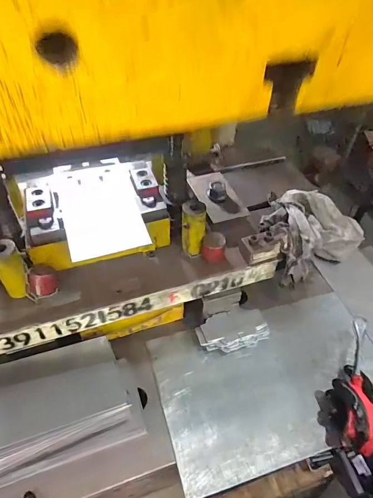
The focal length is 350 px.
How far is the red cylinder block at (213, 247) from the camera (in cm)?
61.8
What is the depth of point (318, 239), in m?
0.795
